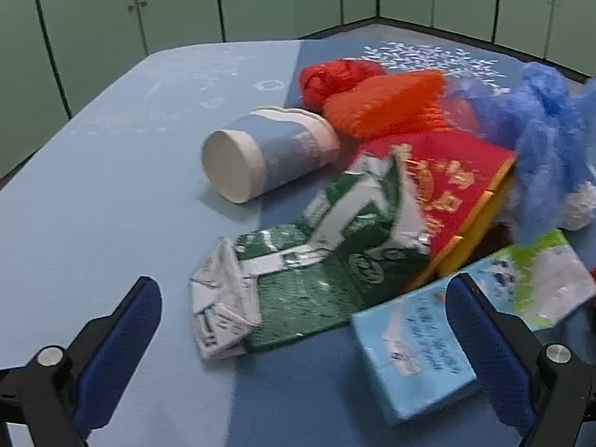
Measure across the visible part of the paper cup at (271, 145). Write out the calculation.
True size ≈ 9.3 cm
Opposite edges: (205, 176), (326, 121)
Apparent size = √((326 − 205)² + (176 − 121)²) = 133 px
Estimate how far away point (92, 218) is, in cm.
23.8
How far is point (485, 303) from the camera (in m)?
0.087
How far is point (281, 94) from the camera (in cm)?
38.2
